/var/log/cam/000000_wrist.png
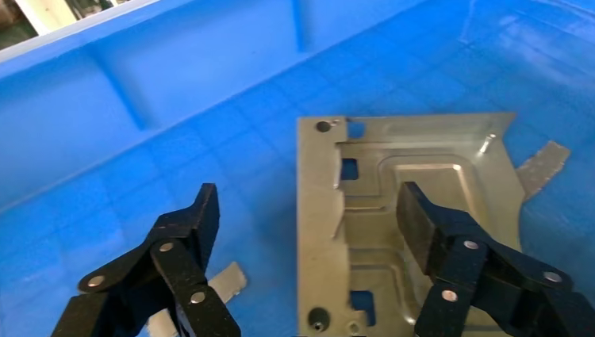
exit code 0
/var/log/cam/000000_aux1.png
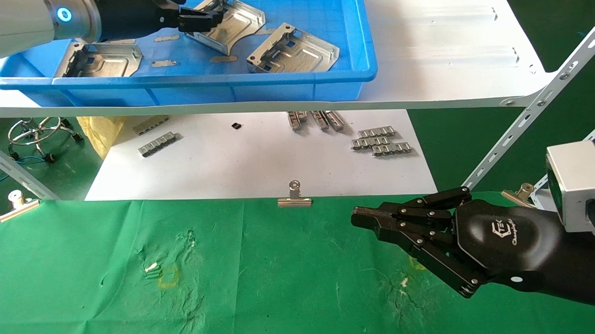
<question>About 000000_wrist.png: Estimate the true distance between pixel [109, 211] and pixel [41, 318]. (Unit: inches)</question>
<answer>3.1 inches</answer>
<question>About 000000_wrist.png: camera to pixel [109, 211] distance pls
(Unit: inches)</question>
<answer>9.9 inches</answer>
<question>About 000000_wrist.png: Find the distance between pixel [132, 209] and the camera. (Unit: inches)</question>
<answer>9.9 inches</answer>
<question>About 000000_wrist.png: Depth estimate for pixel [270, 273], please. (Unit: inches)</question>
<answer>8.4 inches</answer>
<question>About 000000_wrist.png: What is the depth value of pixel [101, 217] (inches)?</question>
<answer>9.8 inches</answer>
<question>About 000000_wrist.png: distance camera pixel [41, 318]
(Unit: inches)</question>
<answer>8.0 inches</answer>
